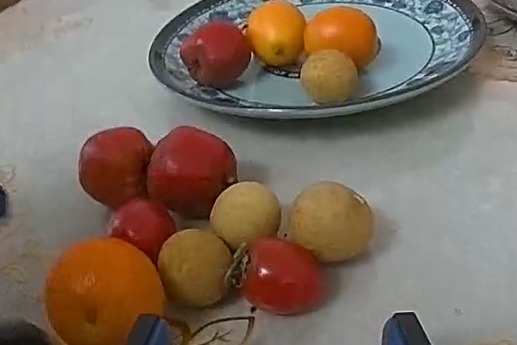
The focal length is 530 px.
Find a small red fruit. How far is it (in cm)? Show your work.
Location: (113, 160)
Opposite edges: (107, 206), (120, 127)
Apparent size = √((120 - 107)² + (206 - 127)²) = 80 px
Actual size ≈ 2.9 cm
Distance = focal length · actual size / apparent size = 530 · 2.9 / 80 = 19.2 cm
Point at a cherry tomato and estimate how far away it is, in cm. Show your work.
Location: (280, 281)
Opposite edges: (245, 270), (324, 284)
Apparent size = √((324 - 245)² + (284 - 270)²) = 80 px
Actual size ≈ 2.3 cm
Distance = focal length · actual size / apparent size = 530 · 2.3 / 80 = 15.2 cm
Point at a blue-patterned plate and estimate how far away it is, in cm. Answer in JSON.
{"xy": [430, 28], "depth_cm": 27.6}
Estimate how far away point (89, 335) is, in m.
0.135
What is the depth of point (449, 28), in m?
0.268
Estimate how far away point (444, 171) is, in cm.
19.9
